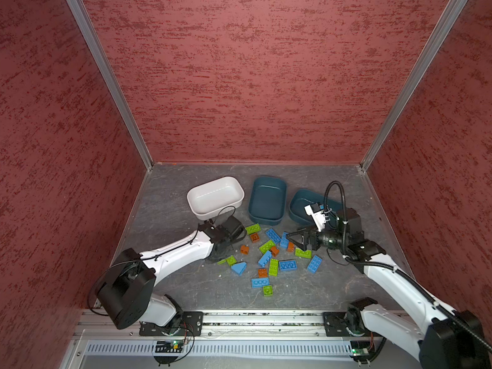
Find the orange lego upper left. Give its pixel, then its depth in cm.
(255, 237), 95.7 cm
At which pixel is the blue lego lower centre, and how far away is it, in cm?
(284, 265), 87.1 cm
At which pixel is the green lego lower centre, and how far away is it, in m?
(273, 266), 0.875 m
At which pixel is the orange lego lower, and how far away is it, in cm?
(262, 273), 84.8 cm
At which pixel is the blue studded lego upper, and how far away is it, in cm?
(283, 244), 92.9 cm
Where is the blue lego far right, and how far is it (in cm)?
(315, 263), 87.6 cm
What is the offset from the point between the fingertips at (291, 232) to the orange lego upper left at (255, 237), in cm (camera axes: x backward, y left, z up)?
-16.4, 12.4, -5.4
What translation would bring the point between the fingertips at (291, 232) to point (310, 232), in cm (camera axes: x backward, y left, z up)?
8.8, -4.1, 1.8
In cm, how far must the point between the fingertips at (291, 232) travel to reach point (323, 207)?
15.1
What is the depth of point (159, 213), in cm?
104.3
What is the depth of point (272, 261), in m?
0.891
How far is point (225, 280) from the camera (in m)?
0.847
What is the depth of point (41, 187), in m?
0.616
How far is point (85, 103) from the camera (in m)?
0.792
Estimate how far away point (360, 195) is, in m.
1.128
